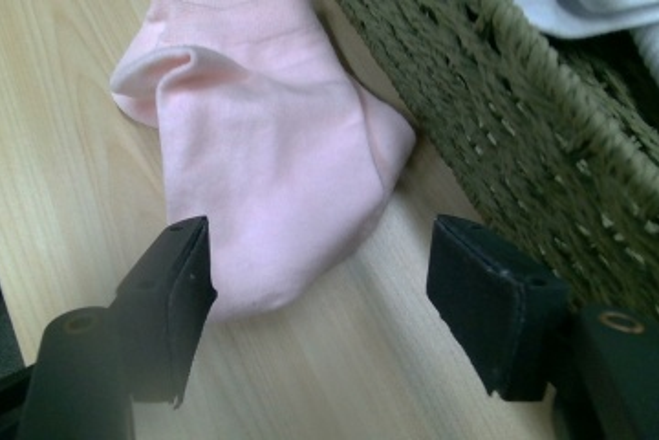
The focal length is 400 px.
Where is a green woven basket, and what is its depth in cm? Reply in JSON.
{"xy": [555, 153], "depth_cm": 10.3}
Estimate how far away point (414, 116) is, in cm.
16.8
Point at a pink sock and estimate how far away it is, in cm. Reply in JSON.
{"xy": [286, 145], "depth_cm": 15.0}
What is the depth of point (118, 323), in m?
0.067
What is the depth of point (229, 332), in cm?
16.0
